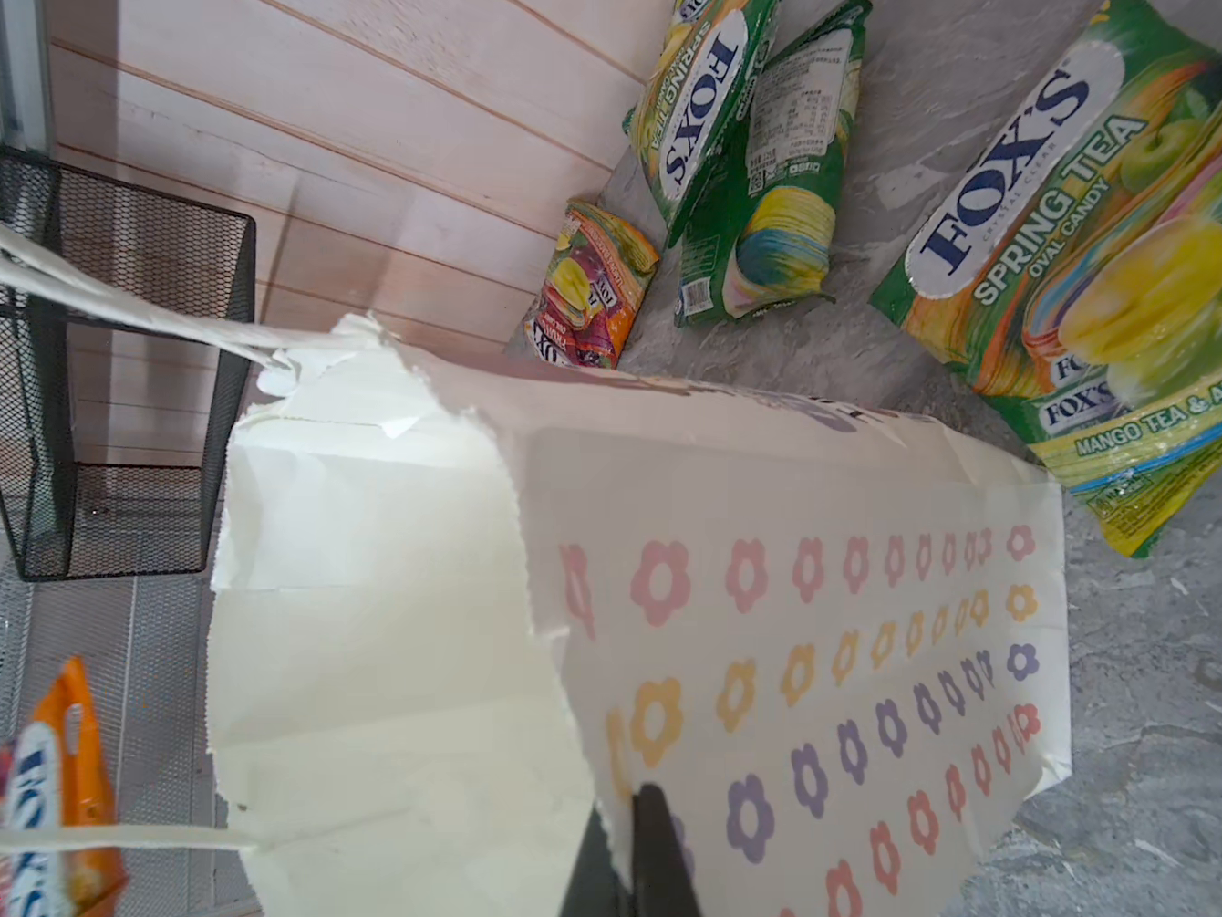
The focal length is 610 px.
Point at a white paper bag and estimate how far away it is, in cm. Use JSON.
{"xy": [562, 586], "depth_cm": 8.1}
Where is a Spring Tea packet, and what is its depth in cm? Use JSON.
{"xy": [1188, 221], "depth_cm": 19.9}
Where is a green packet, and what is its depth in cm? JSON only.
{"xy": [762, 217], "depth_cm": 34.0}
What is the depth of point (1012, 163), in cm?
24.5
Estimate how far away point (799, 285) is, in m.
0.320
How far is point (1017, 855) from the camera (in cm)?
25.8
